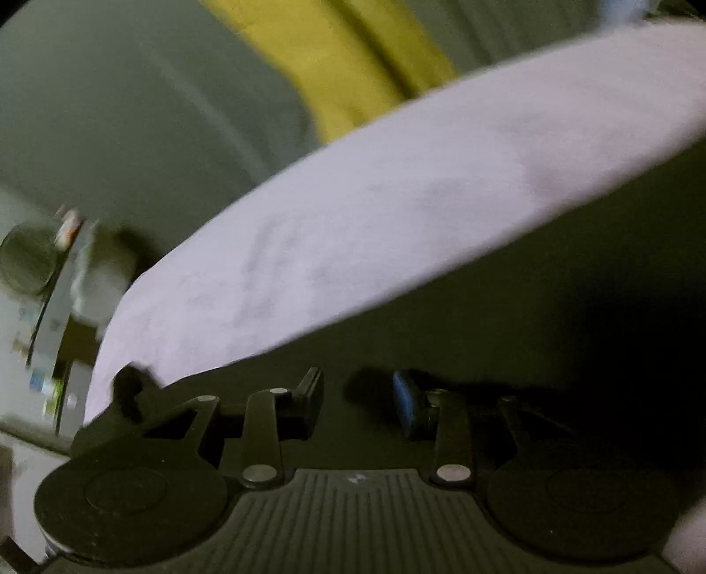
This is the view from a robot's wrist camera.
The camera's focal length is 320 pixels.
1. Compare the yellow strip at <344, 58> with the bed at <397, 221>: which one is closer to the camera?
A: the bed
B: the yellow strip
A
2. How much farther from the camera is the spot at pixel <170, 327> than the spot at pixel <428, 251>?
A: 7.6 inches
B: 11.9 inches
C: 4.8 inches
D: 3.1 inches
A
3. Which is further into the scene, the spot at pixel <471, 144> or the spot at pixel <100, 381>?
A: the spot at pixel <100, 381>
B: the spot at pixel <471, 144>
A
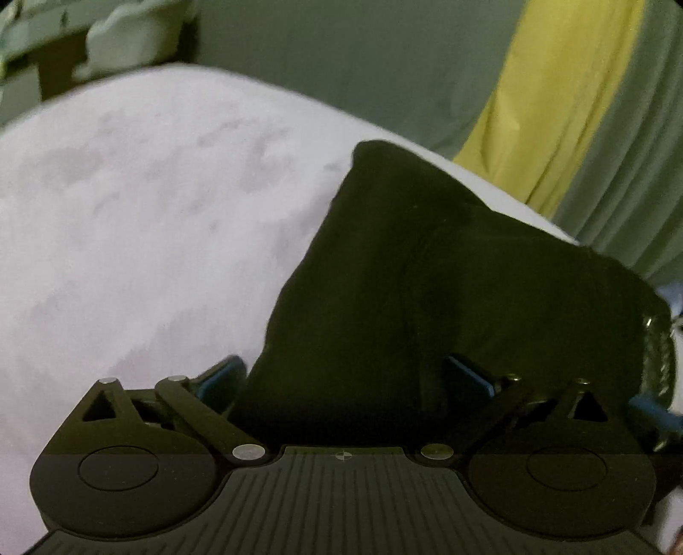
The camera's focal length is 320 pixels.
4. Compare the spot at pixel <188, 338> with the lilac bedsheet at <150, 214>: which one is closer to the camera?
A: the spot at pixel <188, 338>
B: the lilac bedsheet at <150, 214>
A
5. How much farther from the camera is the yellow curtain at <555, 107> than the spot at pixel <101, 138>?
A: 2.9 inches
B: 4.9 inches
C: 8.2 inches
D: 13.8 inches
D
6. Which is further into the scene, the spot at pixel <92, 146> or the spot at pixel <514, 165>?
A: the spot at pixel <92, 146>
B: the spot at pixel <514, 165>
B
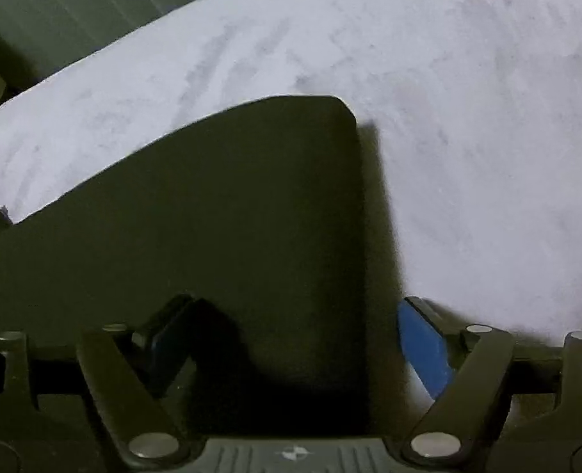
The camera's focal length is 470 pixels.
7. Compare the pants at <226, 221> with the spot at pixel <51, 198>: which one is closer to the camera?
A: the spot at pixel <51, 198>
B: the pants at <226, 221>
B
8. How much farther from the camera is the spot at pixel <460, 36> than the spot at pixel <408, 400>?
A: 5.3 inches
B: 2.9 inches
B
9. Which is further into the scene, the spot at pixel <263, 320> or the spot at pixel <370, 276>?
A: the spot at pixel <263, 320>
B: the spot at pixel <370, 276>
B
